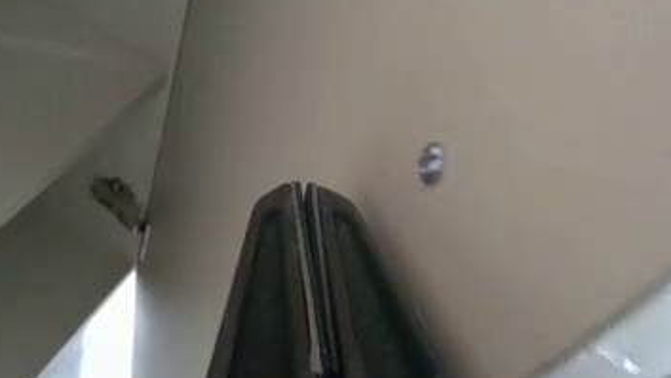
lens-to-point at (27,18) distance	0.471 m
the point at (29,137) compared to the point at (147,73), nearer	the point at (29,137)
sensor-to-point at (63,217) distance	0.640 m
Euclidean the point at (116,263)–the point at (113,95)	0.264 m
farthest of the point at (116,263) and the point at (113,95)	the point at (116,263)
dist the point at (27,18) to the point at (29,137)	0.129 m
